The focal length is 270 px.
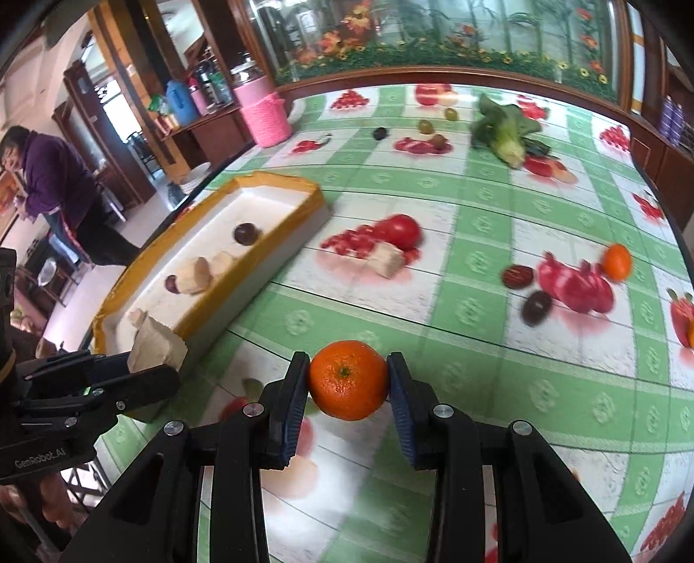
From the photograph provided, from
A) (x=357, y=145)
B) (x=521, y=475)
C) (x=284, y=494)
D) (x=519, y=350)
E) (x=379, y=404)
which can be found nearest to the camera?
(x=521, y=475)

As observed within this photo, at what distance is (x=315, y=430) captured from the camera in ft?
0.512

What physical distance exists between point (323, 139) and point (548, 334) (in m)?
0.443

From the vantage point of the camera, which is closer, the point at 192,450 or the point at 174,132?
the point at 192,450

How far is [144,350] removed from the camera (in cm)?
11.4

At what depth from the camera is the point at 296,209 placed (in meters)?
0.236

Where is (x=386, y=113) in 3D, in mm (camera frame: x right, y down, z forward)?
(77, -330, 453)

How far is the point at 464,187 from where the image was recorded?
10.58 inches

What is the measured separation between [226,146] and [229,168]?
1.210 metres

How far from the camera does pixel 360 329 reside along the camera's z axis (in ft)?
0.642

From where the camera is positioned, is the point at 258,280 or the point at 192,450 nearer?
the point at 192,450

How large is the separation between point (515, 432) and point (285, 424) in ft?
0.233

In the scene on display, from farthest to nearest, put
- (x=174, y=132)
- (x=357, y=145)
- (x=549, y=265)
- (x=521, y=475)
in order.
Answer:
(x=174, y=132), (x=357, y=145), (x=549, y=265), (x=521, y=475)

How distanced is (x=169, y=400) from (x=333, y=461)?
0.523ft

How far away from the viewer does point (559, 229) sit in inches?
8.11

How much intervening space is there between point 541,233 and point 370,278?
175 mm

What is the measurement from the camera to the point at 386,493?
0.401 ft

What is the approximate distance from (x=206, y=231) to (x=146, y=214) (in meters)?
3.172

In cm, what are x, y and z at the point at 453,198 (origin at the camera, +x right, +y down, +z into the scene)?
(11.2, -8.8, 26.1)

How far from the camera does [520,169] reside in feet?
0.899

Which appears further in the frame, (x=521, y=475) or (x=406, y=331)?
(x=406, y=331)

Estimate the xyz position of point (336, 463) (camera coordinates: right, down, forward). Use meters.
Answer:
(-0.006, 0.113, 0.140)

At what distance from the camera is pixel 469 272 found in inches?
7.99
